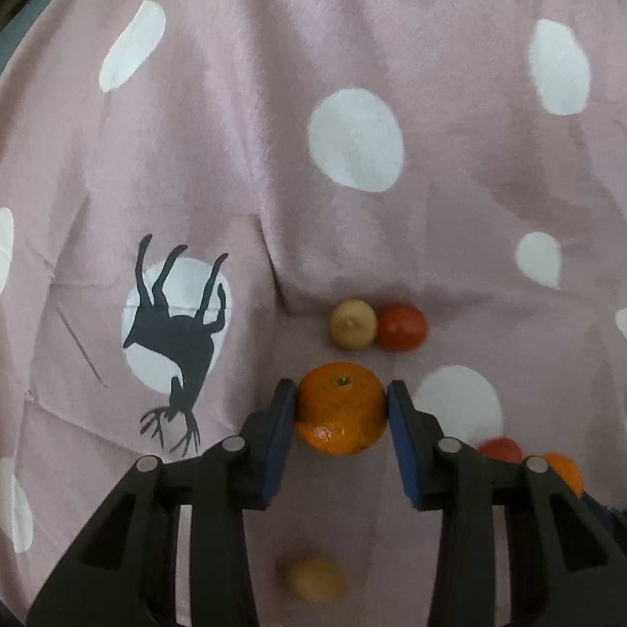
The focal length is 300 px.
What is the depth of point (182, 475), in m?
0.07
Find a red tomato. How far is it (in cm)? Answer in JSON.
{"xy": [402, 326], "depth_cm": 15.4}
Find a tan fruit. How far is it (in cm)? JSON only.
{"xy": [353, 319], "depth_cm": 14.9}
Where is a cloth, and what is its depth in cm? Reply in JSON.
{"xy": [512, 168], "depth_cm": 17.5}
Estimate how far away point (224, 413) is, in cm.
10.5
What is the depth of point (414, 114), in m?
0.16
